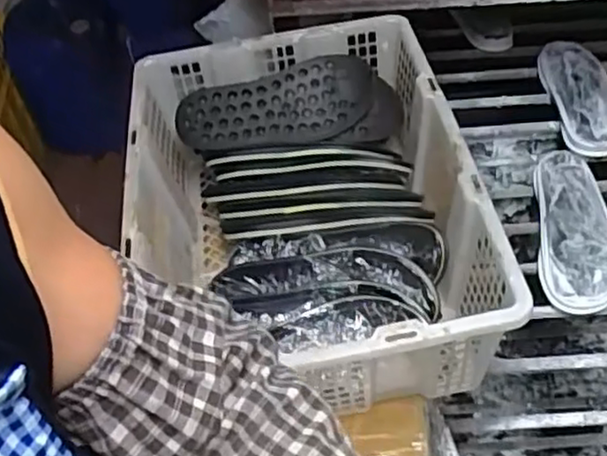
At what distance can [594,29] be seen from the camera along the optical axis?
118.9 centimetres

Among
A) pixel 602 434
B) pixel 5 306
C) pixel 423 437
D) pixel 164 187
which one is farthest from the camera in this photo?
pixel 602 434

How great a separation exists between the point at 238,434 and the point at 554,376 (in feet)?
3.55

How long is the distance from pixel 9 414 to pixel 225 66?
2.208 ft

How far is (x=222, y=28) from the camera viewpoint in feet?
3.47

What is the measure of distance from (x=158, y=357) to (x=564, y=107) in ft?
2.78

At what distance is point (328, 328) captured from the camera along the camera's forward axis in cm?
69.7

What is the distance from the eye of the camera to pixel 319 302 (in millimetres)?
723

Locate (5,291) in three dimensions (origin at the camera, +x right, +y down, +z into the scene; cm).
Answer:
(-11.0, 2.3, 26.1)

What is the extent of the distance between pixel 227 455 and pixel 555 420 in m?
0.46

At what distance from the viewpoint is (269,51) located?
88.2 cm

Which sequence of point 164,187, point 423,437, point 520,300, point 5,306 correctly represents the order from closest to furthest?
point 5,306
point 520,300
point 423,437
point 164,187

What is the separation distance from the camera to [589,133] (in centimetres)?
96.4

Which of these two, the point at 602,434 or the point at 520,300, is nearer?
the point at 520,300

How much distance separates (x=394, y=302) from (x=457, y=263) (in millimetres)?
76

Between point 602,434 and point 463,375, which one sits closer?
point 463,375

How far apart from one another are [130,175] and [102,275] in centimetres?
41.1

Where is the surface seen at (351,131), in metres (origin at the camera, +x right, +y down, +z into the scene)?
(0.060, -0.121, 0.856)

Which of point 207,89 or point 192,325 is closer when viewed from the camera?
point 192,325

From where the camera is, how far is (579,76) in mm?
1050

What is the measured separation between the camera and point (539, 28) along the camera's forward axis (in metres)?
1.19

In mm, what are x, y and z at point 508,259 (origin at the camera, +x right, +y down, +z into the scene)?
(178, 27, 594)

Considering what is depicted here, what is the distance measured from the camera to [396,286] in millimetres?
725
